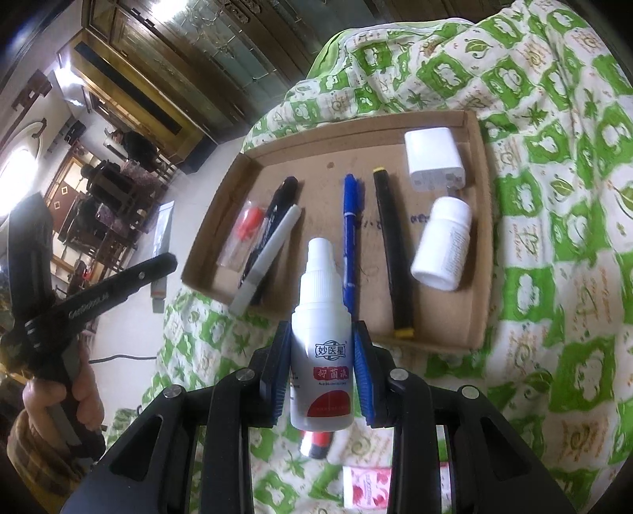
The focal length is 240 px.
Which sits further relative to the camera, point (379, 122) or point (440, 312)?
point (379, 122)

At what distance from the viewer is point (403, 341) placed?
13.9 cm

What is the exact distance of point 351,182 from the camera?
0.707ft

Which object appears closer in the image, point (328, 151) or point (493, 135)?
point (493, 135)

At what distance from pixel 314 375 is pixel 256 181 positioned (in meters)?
0.296

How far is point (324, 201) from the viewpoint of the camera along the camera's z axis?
238 millimetres

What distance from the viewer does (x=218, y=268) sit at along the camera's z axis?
0.285 m

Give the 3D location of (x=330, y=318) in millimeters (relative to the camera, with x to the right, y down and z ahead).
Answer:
(5, 22, 106)

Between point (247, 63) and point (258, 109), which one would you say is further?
point (258, 109)

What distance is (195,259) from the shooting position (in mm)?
273

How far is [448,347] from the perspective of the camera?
13.2cm

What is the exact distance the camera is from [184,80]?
133.3 centimetres

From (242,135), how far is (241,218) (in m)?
2.053

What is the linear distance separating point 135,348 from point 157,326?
0.438 m

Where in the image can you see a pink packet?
[364, 486]

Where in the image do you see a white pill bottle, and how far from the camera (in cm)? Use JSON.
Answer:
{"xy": [443, 245], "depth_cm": 13.4}

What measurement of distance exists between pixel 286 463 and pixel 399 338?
13.8 centimetres

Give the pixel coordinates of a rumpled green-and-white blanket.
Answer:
(554,197)

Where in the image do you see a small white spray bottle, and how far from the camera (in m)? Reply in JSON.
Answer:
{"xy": [323, 356], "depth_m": 0.099}

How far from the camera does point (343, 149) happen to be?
25.8cm

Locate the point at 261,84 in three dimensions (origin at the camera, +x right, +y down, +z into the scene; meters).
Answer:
(-0.372, -1.183, 1.218)
